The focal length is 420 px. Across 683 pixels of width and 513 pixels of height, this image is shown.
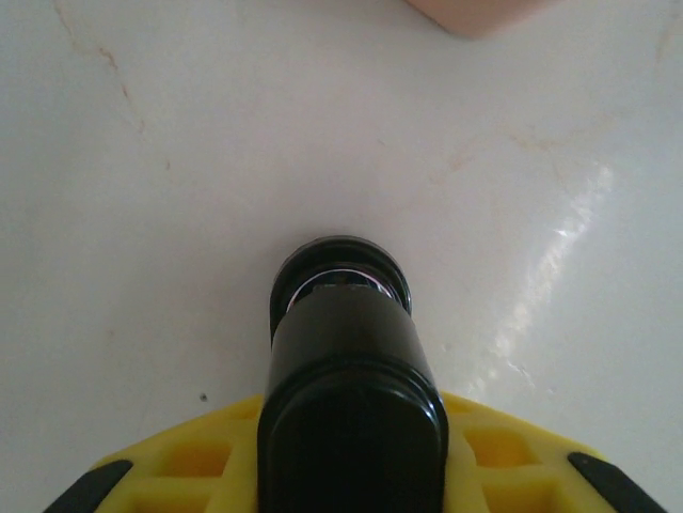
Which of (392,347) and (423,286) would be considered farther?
(423,286)

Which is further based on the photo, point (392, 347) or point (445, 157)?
point (445, 157)

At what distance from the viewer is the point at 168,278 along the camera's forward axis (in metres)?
0.117

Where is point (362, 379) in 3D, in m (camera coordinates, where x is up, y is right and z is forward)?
(-0.017, 0.003, 0.057)

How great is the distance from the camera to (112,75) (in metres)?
0.109

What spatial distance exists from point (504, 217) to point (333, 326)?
0.242ft

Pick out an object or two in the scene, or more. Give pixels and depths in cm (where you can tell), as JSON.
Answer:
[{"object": "tray", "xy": [480, 13]}, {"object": "stapler", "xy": [342, 321], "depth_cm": 6.9}]

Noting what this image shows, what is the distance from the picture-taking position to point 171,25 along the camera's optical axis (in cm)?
10.8

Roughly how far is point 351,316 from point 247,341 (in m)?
0.060

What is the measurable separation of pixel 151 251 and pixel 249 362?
0.042 m

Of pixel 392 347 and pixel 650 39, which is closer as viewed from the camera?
pixel 392 347

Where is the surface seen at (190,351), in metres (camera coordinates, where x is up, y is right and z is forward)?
(-0.027, -0.044, 0.120)

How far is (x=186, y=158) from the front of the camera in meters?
0.113

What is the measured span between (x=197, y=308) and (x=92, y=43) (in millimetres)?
75

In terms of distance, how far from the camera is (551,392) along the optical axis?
12.7cm

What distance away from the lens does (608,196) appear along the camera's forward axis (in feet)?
0.393

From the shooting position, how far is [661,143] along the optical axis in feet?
0.389

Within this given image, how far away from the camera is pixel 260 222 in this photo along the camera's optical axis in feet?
0.382
